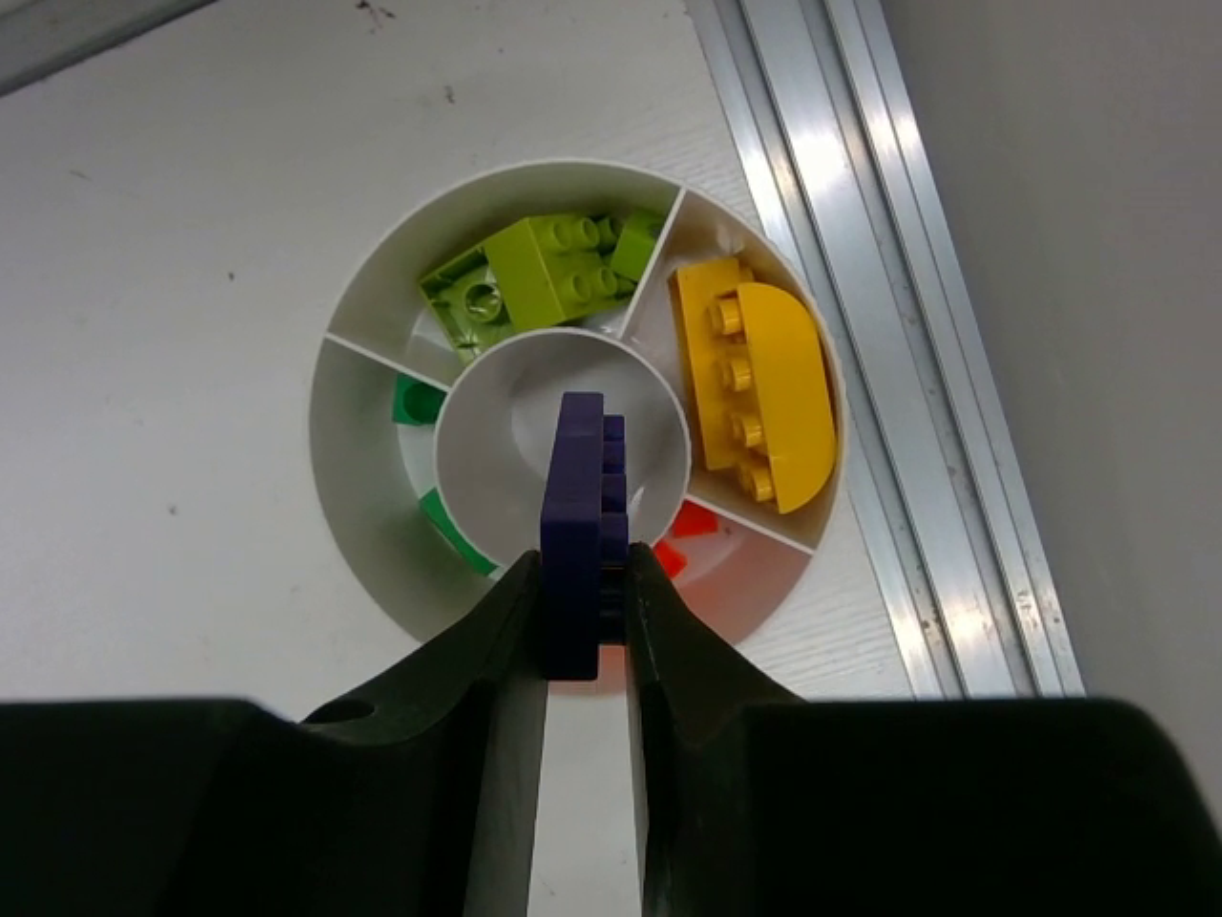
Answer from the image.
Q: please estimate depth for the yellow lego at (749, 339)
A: 20.1 centimeters
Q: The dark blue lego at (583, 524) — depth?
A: 13.2 centimeters
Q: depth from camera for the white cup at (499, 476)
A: 22.2 centimeters
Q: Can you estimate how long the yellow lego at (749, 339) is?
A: 7.6 centimeters
